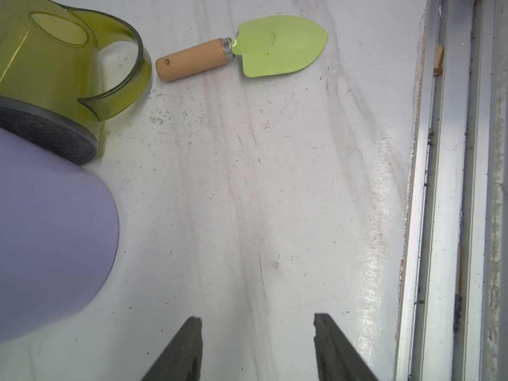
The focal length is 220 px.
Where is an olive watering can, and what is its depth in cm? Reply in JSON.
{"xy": [11, 63], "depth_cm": 17.8}
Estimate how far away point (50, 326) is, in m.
0.232
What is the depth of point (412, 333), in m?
0.185
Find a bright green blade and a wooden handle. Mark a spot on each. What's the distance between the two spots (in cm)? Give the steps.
Bright green blade: pixel (279, 43), depth ≈ 23.3 cm
Wooden handle: pixel (202, 56), depth ≈ 23.2 cm
Offset across the image ≈ 8.1 cm
Depth offset = 23.3 − 23.2 = 0.1 cm
Straight-line distance = √(offset across the image² + depth offset²) = √(8.1² + 0.1²) = 8.1 cm
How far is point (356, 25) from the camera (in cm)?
23.5
